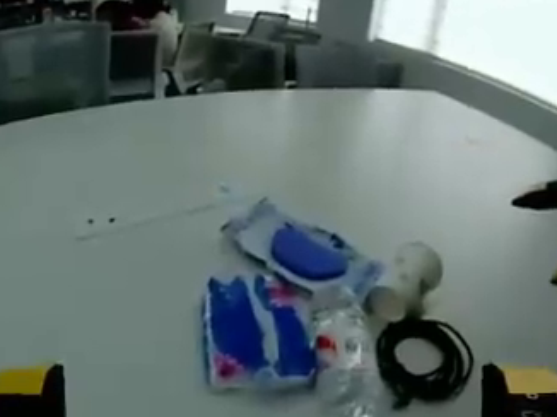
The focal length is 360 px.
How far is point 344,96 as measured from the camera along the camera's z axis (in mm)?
1169

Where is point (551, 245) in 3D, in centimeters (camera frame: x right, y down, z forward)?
(51.6, 7.4, 54.4)

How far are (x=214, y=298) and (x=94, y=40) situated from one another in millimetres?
993

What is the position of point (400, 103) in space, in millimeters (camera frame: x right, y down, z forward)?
(434, -373, 1202)

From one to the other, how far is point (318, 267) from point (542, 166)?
0.931 m

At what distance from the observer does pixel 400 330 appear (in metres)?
0.376

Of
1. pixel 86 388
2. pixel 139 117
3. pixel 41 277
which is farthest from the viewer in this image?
pixel 139 117

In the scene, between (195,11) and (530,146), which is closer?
(530,146)

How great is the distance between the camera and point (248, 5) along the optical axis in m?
3.782

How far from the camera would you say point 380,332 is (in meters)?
0.375

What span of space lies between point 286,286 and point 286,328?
67 millimetres

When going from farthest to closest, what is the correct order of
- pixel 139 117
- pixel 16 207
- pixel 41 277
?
pixel 139 117
pixel 16 207
pixel 41 277

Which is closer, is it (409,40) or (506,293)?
(506,293)

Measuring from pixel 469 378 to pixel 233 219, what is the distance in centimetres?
38.0

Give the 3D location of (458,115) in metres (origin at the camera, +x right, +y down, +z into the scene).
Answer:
(0.672, -0.345, 1.203)

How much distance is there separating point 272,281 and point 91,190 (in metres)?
0.364

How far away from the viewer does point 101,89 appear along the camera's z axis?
1.018 metres

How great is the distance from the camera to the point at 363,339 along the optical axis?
33.2cm

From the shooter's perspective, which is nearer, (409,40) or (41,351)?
(41,351)

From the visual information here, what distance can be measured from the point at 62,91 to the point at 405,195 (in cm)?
103.6

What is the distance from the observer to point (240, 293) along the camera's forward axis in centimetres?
39.2

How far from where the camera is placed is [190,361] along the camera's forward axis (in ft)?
1.078

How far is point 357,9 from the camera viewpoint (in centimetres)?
263.2
